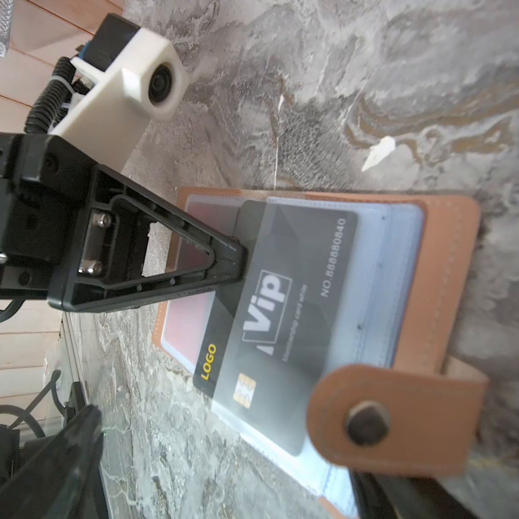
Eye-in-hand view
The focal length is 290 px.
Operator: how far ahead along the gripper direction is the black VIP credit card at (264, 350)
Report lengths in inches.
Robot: ~1.2 inches
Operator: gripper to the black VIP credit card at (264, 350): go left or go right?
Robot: right
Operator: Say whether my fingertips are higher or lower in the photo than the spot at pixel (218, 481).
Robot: higher
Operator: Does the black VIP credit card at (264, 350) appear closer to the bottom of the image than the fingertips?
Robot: no
